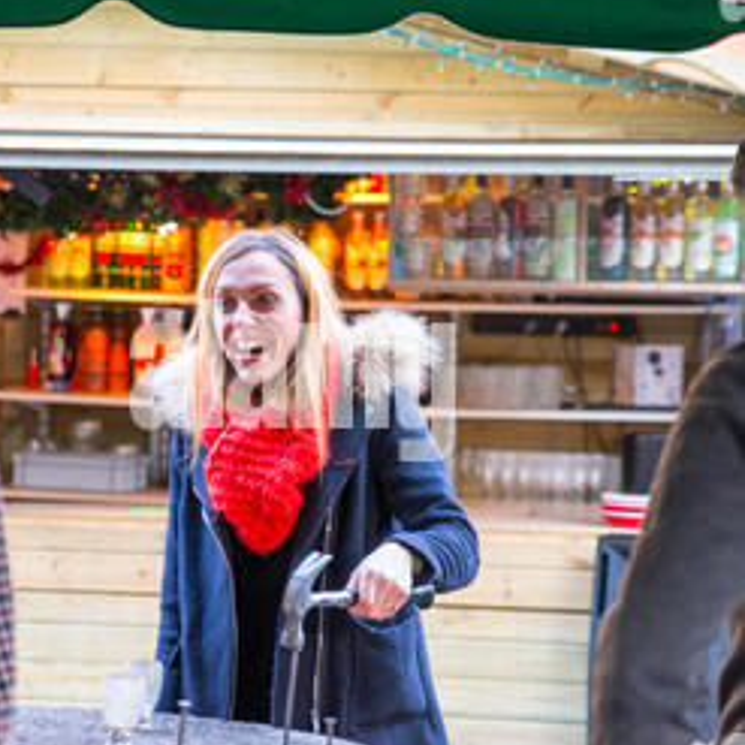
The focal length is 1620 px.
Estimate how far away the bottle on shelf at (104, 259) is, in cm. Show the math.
Edges: (107, 231), (105, 289)
Real size ~ 23.5 cm
Size in the image = sqrt((107 - 105)**2 + (289 - 231)**2) = 58 px
Depth = focal length * real size / size in the image = 1620 * 23.5 / 58 = 656.4 cm
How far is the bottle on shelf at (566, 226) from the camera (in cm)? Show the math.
Edges: (564, 183), (564, 283)
Real size ~ 36.7 cm
Size in the image = 283 - 183 = 100 px
Depth = focal length * real size / size in the image = 1620 * 36.7 / 100 = 594.5 cm
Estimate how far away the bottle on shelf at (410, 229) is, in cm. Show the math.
Edges: (406, 176), (407, 281)
Real size ~ 39.0 cm
Size in the image = sqrt((407 - 406)**2 + (281 - 176)**2) = 105 px
Depth = focal length * real size / size in the image = 1620 * 39.0 / 105 = 601.7 cm
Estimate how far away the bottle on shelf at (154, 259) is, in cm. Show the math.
Edges: (153, 229), (155, 290)
Real size ~ 24.4 cm
Size in the image = sqrt((155 - 153)**2 + (290 - 229)**2) = 61 px
Depth = focal length * real size / size in the image = 1620 * 24.4 / 61 = 648.0 cm
